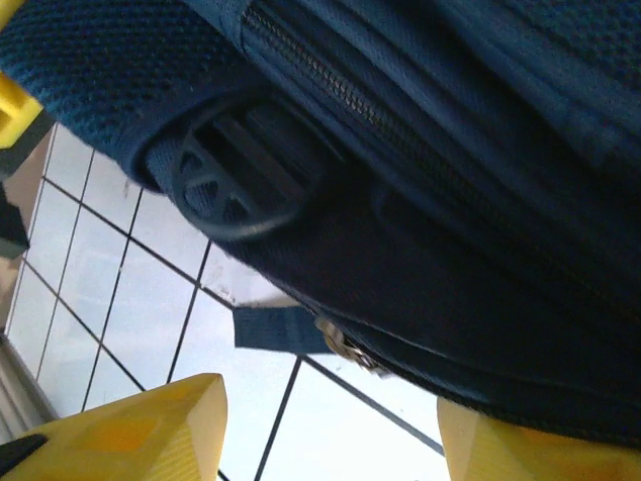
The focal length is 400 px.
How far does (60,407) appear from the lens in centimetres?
38.4

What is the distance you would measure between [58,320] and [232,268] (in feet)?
0.848

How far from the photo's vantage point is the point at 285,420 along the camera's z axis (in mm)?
225

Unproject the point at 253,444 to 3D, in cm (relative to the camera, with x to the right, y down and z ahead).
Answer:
(-4.0, 12.2, 23.7)

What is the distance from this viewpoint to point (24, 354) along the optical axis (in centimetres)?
44.2

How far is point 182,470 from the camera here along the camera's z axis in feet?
0.222

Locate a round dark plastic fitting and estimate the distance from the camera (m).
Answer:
(222, 183), 0.087 m

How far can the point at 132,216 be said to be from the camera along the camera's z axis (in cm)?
33.6

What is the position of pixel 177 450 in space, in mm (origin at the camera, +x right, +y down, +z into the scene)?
(-24, 35, 65)

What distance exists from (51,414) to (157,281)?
0.219 meters

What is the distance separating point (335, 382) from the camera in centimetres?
20.9

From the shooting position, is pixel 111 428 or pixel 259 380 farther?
pixel 259 380

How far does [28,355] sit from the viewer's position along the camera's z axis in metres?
0.436

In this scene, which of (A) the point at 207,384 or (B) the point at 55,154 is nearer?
(A) the point at 207,384

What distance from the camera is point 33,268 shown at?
445mm

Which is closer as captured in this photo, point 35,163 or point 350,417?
point 350,417

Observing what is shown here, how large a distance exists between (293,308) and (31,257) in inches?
15.25

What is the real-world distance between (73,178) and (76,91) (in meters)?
0.371
